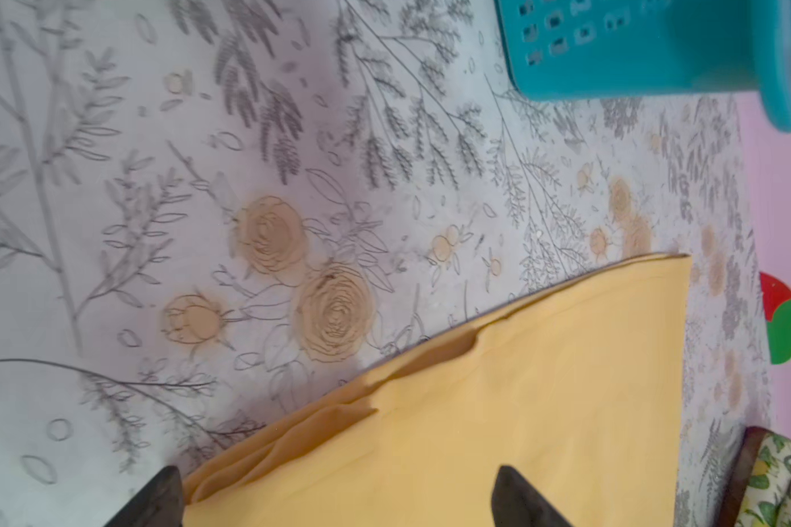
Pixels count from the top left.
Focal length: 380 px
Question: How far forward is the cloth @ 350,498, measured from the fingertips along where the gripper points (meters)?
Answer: Close to 0.05 meters.

